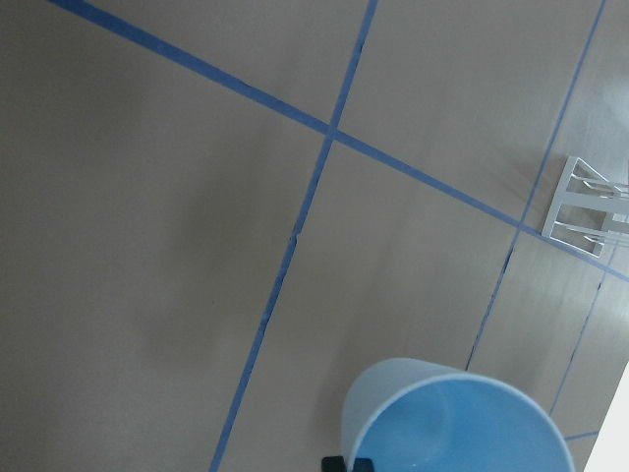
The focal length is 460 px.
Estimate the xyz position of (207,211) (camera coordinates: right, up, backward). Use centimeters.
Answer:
(-8.7, 2.2, -37.0)

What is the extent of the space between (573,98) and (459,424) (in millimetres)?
604

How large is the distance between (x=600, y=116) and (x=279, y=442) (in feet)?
2.303

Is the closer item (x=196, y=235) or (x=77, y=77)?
(x=77, y=77)

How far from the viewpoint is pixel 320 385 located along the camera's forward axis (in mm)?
504

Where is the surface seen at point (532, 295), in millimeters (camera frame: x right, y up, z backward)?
(360, -94, -757)

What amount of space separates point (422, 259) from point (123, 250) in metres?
0.347

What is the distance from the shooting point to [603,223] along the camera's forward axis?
85.8 cm

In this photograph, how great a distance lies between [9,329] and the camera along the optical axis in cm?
30.4

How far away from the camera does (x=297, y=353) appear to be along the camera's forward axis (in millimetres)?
469

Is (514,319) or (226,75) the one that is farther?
(514,319)

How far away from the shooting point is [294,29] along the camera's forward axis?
37.3 centimetres

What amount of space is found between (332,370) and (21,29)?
0.410 m

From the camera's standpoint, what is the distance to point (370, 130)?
17.74 inches

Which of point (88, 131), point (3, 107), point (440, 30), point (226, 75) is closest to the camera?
point (3, 107)

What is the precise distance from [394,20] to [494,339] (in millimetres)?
508

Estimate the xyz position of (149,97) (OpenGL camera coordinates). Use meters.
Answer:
(-0.116, 0.099, -0.320)

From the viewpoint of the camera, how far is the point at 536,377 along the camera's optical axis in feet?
2.808

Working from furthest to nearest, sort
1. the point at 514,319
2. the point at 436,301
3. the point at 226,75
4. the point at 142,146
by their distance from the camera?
1. the point at 514,319
2. the point at 436,301
3. the point at 226,75
4. the point at 142,146

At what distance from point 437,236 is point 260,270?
24.9 cm

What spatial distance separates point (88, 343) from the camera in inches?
13.34

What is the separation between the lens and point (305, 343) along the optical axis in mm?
473
